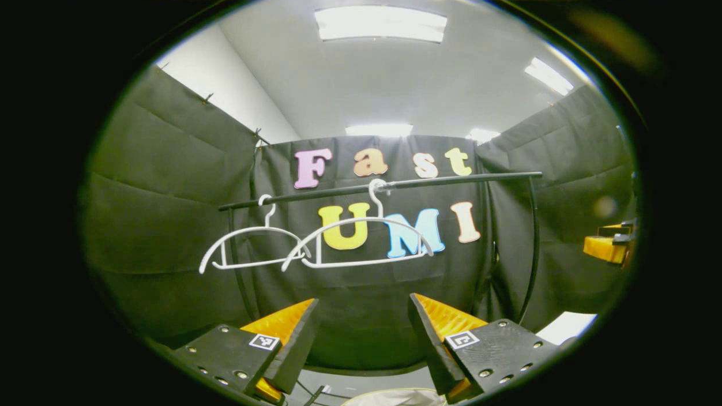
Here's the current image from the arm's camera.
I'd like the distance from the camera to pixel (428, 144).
It's about 129.8 centimetres away.
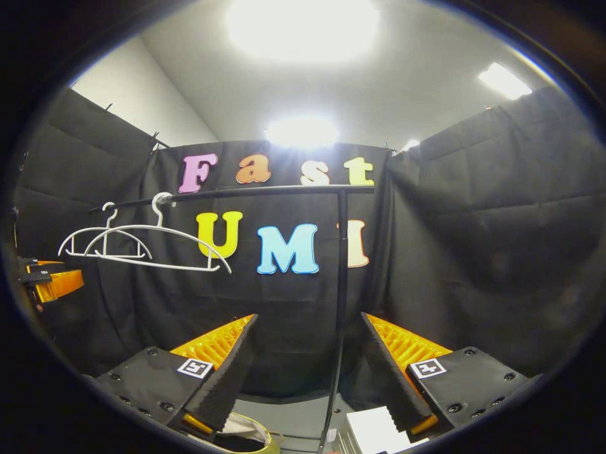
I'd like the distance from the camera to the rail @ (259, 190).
It's about 36.2 centimetres away.
